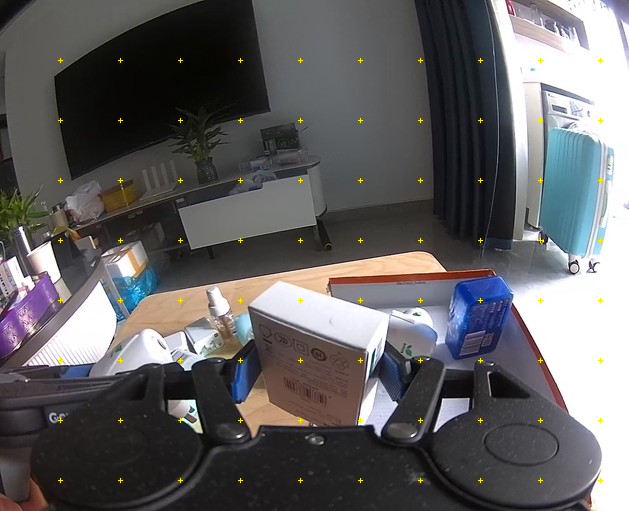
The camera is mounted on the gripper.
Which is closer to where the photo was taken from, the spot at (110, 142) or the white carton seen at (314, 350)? the white carton seen at (314, 350)
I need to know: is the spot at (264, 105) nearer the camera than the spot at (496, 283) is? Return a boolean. false
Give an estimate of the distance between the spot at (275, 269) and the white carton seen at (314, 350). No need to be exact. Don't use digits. one hundred twenty-seven centimetres
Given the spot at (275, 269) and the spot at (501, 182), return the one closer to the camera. the spot at (501, 182)
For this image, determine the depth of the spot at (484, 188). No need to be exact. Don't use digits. one hundred nine centimetres
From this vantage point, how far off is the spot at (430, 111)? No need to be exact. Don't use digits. one hundred thirty-three centimetres
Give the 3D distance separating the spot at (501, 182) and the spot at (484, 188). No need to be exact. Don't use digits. nine centimetres
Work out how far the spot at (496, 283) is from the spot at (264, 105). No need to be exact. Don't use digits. one hundred forty-seven centimetres
